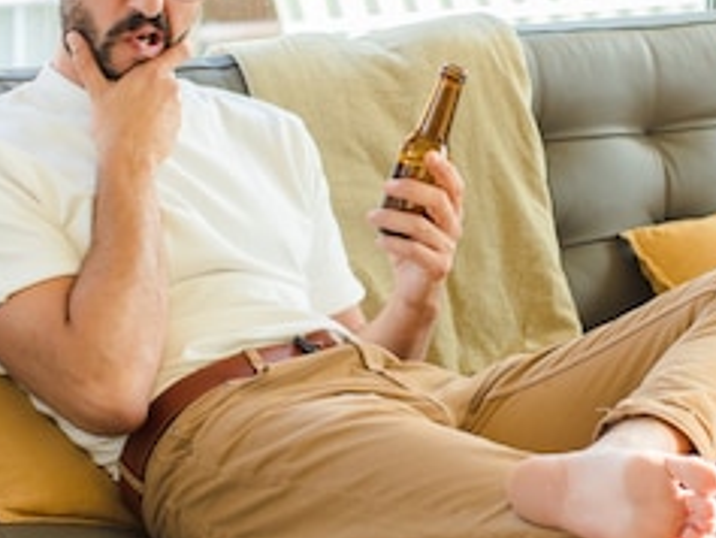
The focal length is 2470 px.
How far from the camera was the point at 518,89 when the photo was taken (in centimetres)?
341

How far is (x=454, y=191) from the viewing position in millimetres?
3000

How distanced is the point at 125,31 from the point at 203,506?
1.92 feet

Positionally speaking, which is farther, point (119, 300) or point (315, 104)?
point (315, 104)

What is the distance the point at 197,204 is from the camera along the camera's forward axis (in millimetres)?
2972

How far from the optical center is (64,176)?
9.32ft

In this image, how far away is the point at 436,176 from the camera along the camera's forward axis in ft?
9.76

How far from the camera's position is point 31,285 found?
8.98ft

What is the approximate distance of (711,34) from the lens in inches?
146

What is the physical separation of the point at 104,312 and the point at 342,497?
33 cm

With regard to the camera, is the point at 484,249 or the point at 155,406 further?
the point at 484,249

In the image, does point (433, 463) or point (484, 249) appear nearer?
point (433, 463)

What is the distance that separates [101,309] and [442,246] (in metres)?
0.48

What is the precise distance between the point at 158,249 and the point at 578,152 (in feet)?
2.98

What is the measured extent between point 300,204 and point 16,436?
499mm

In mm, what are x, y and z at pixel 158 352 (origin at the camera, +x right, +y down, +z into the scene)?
(-221, 92, 2766)

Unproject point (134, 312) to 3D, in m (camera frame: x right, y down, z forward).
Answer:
(-0.24, 0.05, 2.71)

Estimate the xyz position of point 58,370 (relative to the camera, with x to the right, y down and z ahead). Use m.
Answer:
(-0.33, 0.11, 2.71)

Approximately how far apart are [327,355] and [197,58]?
566 mm

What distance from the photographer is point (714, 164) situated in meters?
3.64

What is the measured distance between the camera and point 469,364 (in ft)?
10.8
